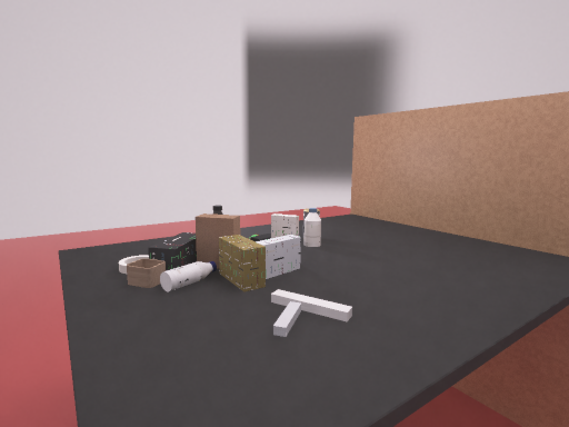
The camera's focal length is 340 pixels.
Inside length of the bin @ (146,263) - 7 centimetres
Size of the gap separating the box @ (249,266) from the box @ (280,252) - 1 centimetre
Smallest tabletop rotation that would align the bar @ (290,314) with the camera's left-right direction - 72 degrees
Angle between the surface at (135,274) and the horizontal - 90 degrees
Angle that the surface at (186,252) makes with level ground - 90 degrees
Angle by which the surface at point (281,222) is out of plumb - 0 degrees
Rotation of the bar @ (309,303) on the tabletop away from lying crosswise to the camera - 30 degrees
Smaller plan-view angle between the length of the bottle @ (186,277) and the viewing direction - 37 degrees
